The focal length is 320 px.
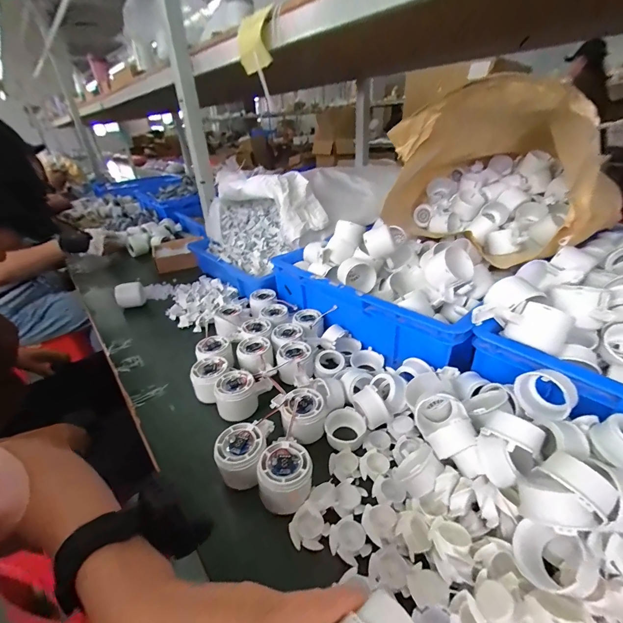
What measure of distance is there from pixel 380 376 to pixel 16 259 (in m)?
1.095

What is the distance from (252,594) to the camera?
20.1 cm

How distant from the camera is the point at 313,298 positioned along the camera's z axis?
612 millimetres

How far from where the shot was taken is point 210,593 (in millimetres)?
201

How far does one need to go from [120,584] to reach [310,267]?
0.496m

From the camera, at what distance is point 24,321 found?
1.061 m

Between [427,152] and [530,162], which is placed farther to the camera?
[530,162]

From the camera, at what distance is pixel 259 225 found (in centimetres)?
86.1

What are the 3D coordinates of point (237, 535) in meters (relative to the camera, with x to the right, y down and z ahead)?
(-0.087, 0.263, 0.375)

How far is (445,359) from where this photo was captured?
0.435m

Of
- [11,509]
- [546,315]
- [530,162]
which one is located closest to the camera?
[11,509]

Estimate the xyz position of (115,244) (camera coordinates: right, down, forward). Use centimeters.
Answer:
(-63.2, -21.5, 102.6)

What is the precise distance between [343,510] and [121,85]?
1.537 m

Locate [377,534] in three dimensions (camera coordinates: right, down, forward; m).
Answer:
(0.064, 0.217, 0.310)

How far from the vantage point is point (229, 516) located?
0.381 metres

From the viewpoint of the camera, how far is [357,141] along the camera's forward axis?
130.0cm

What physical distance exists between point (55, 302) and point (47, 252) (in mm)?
226

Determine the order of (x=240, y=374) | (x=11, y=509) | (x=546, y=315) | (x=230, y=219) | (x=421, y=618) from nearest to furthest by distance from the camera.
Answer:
(x=11, y=509)
(x=421, y=618)
(x=546, y=315)
(x=240, y=374)
(x=230, y=219)

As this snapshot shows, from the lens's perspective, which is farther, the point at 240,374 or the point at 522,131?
the point at 522,131

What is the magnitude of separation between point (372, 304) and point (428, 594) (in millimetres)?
337

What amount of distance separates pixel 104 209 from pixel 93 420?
4.009 feet

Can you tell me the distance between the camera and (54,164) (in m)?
1.859
